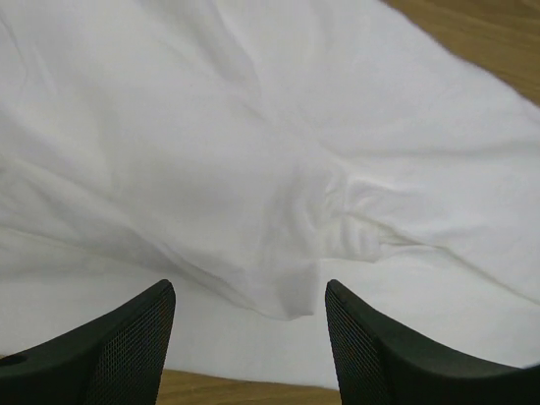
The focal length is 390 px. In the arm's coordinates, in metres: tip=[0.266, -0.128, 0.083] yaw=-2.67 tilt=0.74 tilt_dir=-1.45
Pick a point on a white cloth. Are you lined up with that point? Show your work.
White cloth: pixel (243, 151)
Where the gripper would land if lowered vertically: (213, 250)
Gap right in the picture ≈ 0.018 m
Gap up in the picture ≈ 0.055 m
Picture right, in the arm's axes = (cos(yaw), sin(yaw)) = (cos(-2.67), sin(-2.67)) = (-0.891, -0.454)
Picture up, in the arm's axes = (-sin(yaw), cos(yaw)) = (0.454, -0.891)
Move = gap right · picture right + gap up · picture up = 0.018 · (-0.891, -0.454) + 0.055 · (0.454, -0.891) = (0.009, -0.057) m
Goal = tip + move = (0.266, -0.128) + (0.009, -0.057) = (0.275, -0.185) m
Length of the move = √(0.009² + (-0.057)²) = 0.058 m
Lined up (within 0.02 m)? 0.058 ≥ 0.02, so no
